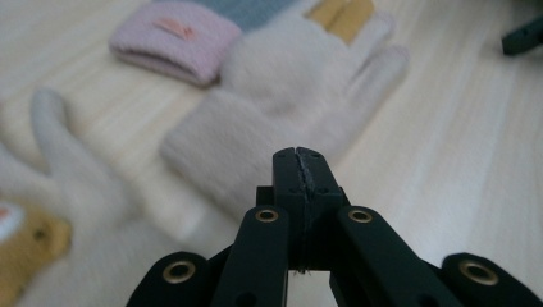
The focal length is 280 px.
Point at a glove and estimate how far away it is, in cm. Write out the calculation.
Location: (310, 78)
Opposite edges: (231, 51), (348, 145)
Size in pixels = √((348 − 231)² + (145 − 51)²) = 150 px
Actual size ≈ 9.5 cm
Depth = focal length × actual size / size in pixels = 280 × 9.5 / 150 = 17.7 cm
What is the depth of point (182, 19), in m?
0.184
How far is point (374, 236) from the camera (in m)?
0.064
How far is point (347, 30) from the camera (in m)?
0.213
